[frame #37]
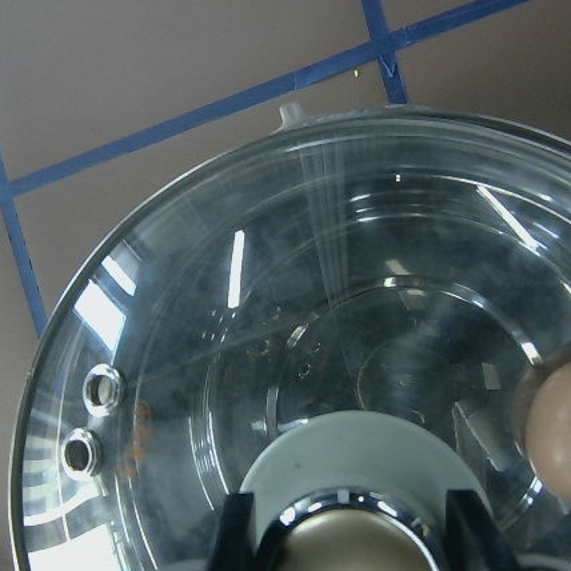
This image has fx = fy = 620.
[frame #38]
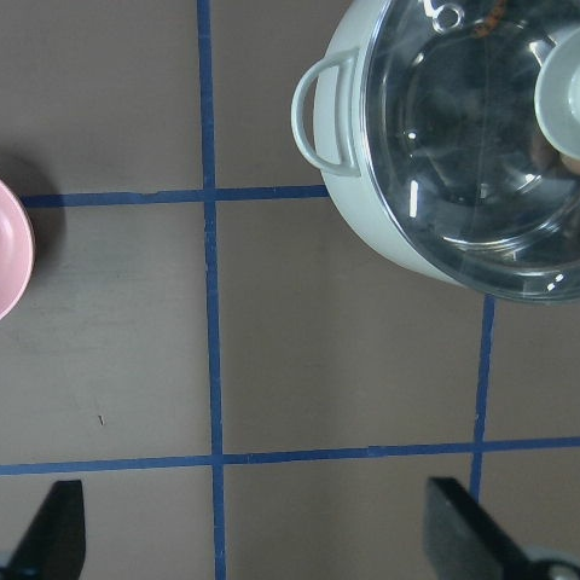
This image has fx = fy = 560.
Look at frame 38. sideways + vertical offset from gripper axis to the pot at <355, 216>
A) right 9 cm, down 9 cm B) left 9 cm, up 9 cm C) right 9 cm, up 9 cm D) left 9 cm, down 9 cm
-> C)
